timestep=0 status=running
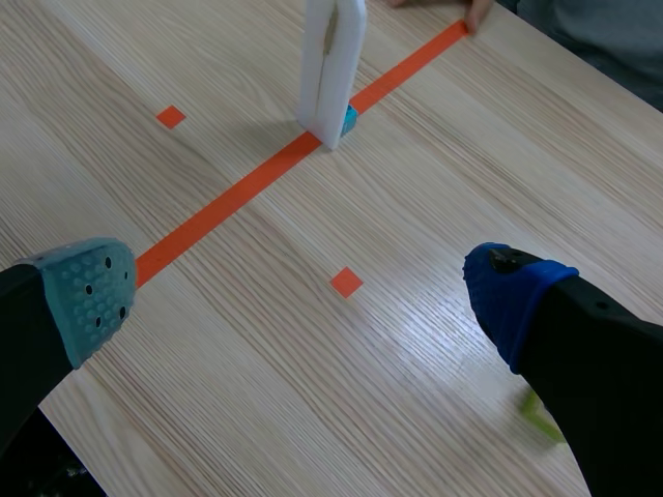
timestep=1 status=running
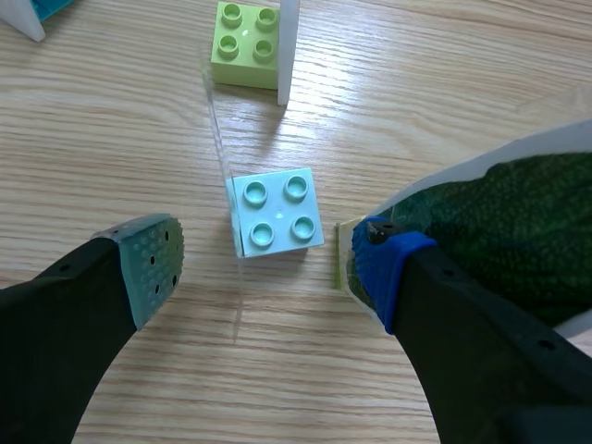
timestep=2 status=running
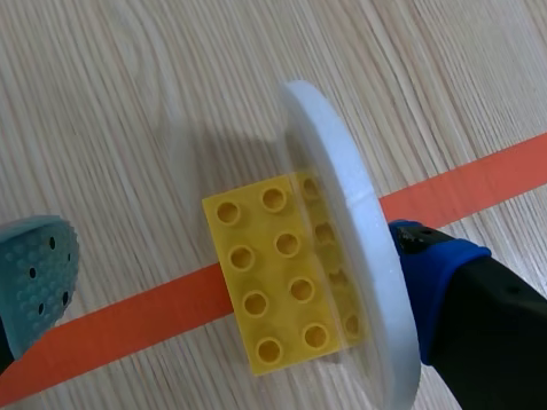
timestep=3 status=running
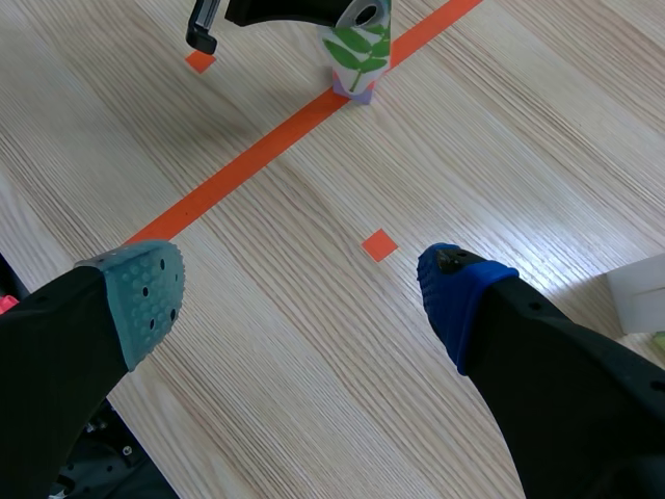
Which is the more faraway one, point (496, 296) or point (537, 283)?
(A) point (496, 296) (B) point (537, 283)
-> B
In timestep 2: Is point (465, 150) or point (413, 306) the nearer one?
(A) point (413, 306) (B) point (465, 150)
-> A
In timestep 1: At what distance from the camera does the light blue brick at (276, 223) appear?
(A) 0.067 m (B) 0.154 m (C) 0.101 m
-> B
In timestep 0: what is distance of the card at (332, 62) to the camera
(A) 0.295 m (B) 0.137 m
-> A
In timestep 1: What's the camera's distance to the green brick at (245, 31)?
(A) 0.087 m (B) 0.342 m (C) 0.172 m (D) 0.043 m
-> C
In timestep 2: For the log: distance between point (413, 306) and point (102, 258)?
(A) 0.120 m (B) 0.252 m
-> A
